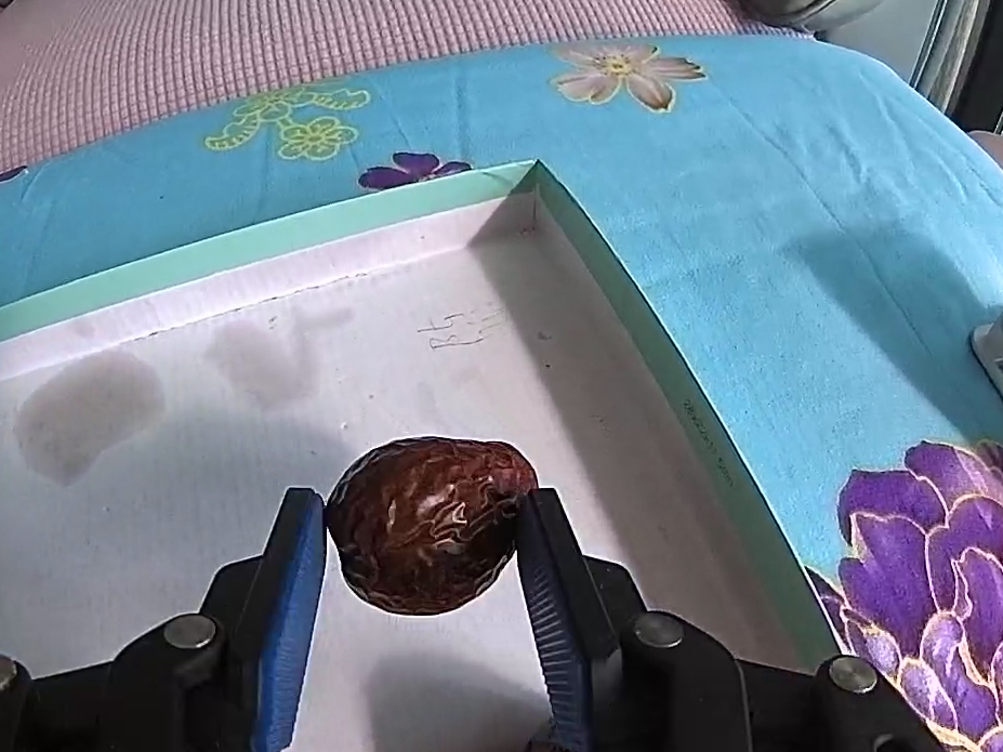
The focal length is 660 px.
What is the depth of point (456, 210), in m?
0.223
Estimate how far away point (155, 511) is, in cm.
18.0
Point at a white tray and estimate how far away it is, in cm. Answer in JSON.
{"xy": [66, 460], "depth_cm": 19.4}
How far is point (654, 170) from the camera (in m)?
0.254
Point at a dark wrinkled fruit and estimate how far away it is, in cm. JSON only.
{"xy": [420, 518], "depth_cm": 11.2}
